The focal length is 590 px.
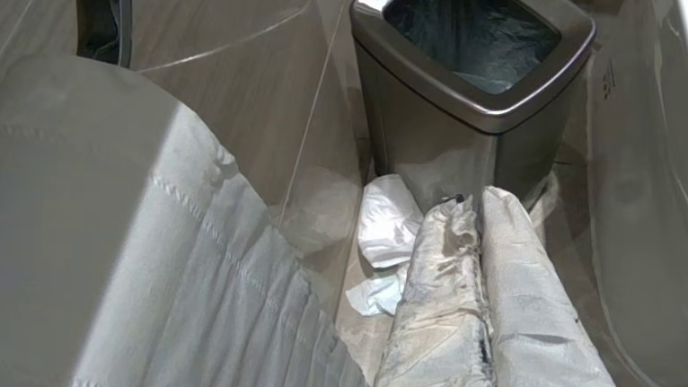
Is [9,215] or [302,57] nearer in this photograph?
[9,215]

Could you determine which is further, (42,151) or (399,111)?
(399,111)

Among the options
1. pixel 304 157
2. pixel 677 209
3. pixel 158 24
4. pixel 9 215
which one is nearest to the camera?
pixel 9 215

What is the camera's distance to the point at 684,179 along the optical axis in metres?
0.41

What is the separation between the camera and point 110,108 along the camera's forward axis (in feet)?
0.51

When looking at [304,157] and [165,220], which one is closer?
[165,220]

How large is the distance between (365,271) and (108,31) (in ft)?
2.04

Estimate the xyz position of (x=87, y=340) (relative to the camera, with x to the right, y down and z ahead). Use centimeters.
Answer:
(-5.6, 3.3, 13.6)

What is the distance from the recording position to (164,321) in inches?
6.42

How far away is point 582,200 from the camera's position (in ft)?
2.59

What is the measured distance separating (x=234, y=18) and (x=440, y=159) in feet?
1.00

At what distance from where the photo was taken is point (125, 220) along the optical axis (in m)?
0.15

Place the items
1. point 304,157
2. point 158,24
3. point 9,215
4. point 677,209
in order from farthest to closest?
point 304,157, point 677,209, point 158,24, point 9,215

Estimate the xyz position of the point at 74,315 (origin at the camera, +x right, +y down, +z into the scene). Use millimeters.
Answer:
(-59, 27, 136)

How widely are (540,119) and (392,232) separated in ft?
0.87

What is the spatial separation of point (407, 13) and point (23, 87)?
53.4 centimetres

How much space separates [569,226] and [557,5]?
0.31m

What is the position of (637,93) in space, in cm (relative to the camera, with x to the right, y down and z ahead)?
(32.0, -11.0, 61.3)

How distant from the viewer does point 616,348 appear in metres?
0.68

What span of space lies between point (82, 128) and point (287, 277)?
118mm

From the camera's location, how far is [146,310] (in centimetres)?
15.5

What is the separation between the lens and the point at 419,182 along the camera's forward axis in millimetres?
735

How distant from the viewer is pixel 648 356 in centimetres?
63.5
